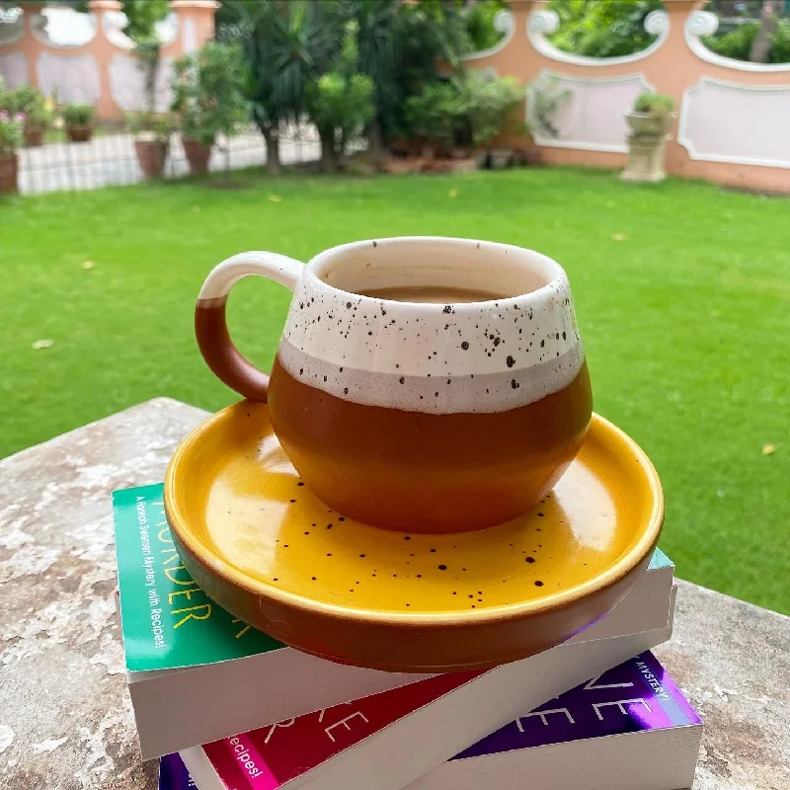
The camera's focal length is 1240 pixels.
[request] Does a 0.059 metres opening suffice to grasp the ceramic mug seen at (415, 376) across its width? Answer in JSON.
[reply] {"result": false}
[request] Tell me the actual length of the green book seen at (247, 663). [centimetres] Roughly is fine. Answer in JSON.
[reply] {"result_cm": 16}
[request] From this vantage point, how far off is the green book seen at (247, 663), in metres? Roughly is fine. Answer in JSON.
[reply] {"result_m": 0.36}
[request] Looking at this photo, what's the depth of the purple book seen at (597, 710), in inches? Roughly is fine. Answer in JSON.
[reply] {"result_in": 16}
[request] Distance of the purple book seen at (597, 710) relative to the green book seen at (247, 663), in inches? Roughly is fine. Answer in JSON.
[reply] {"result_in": 5}
